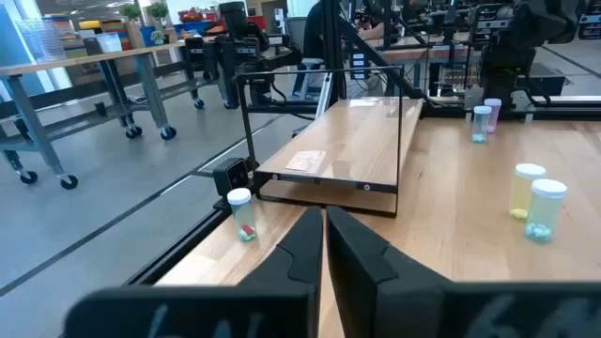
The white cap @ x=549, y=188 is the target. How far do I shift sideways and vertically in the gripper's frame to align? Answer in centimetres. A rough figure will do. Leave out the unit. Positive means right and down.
[23, 6]

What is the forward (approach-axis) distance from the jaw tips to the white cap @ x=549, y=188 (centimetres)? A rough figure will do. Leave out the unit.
17

